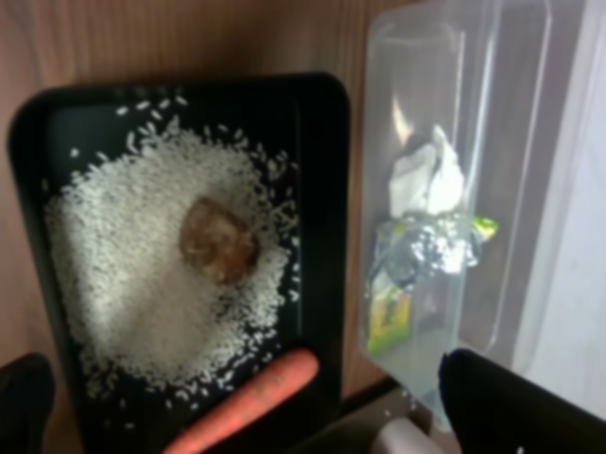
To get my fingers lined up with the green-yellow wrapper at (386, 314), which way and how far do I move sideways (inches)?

right by 4.9

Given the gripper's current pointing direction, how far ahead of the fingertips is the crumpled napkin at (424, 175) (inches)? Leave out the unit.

10.0

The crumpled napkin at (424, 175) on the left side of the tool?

no

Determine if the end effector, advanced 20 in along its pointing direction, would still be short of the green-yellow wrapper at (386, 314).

no

